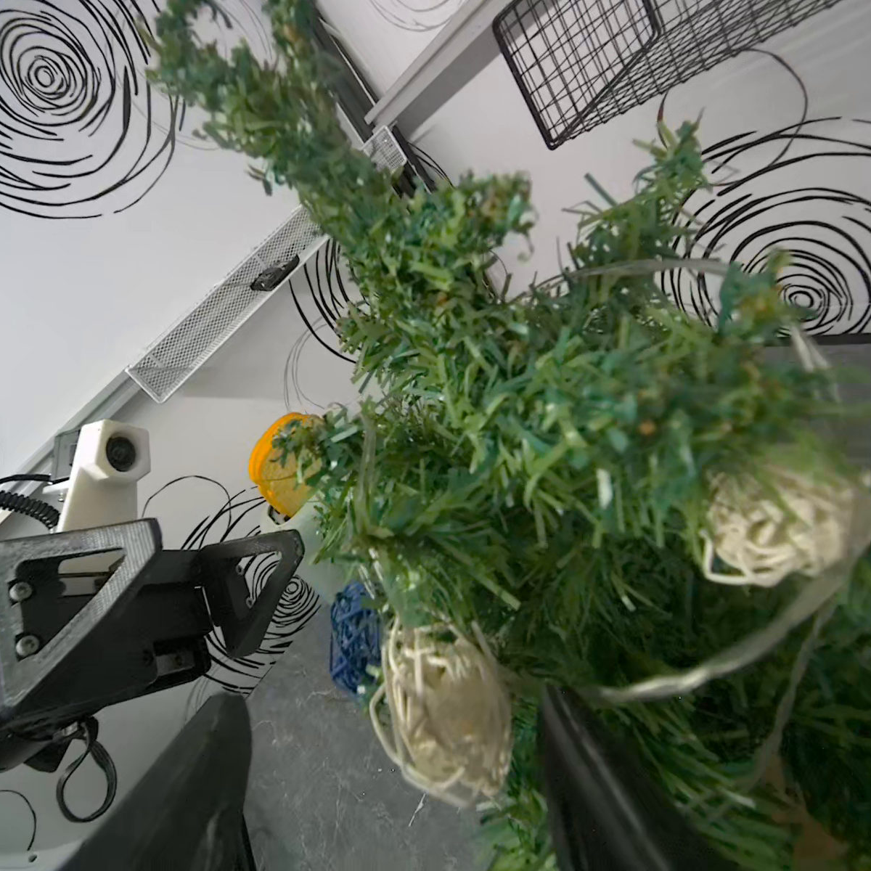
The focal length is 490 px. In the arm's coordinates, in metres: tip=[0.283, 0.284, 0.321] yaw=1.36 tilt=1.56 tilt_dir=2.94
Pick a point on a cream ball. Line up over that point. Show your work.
Cream ball: pixel (443, 716)
Where the gripper would land: (411, 727)
Gap right in the picture ≈ 0.006 m
Gap up in the picture ≈ 0.001 m
Picture right, in the arm's axes = (cos(yaw), sin(yaw)) = (cos(1.36), sin(1.36)) = (0.209, 0.978)
Picture up, in the arm's axes = (-sin(yaw), cos(yaw)) = (-0.978, 0.209)
Move = gap right × picture right + gap up × picture up = 0.006 × (0.209, 0.978) + 0.001 × (-0.978, 0.209) = (0.000, 0.006) m
New position = tip + move = (0.283, 0.284) + (0.000, 0.006) = (0.283, 0.290) m
Length of the move = √(0.000² + 0.006²) = 0.006 m
Lined up to begin with (within 0.02 m)? 0.006 < 0.02, so yes
